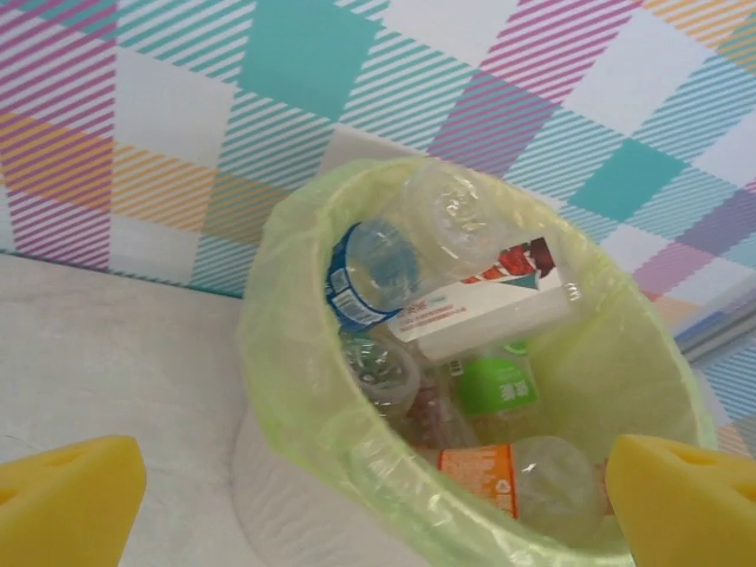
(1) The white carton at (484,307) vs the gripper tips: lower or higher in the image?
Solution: In the image, the white carton at (484,307) appears higher than the gripper tips.
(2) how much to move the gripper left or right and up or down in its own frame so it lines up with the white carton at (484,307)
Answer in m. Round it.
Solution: Shift 0.07 m to the right and 0.07 m down.
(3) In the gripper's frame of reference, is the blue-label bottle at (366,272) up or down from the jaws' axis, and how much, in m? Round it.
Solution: It's 0.04 m down in the gripper's frame.
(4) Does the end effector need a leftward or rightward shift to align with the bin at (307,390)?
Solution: left
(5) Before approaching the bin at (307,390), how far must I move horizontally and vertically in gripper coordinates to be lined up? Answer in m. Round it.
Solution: To line the gripper up with the bin at (307,390) in its own frame, it should move 0.03 m to the left and 0.05 m down.
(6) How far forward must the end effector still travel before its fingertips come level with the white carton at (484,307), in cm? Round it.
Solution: The white carton at (484,307) is 20 cm ahead.
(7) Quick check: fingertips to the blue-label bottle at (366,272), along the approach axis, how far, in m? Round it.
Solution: Something like 0.18 m.
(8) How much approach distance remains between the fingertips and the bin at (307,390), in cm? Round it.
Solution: Still 8 cm.
